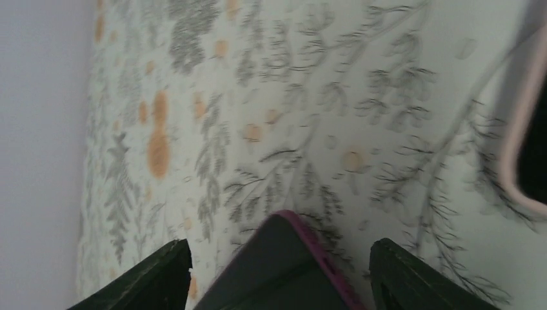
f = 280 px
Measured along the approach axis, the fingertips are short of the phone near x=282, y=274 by 2.3 centimeters.
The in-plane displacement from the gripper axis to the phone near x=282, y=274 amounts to 0.1 centimeters right and 3.5 centimeters down.
